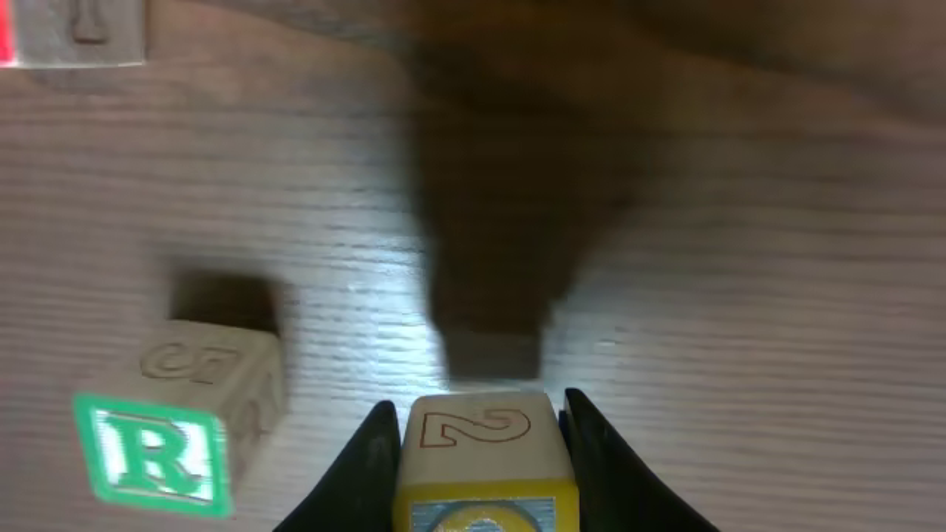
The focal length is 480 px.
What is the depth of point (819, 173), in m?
0.097
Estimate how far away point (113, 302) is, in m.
0.120
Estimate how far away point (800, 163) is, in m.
0.097
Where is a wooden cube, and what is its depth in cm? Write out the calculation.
Position in the image: (484, 475)
Endpoints: (402, 462), (569, 462)
Size in pixels = 569 - 402 = 167 px
True size ~ 2.7 cm
Depth = focal length * true size / size in pixels = 480 * 2.7 / 167 = 7.8 cm
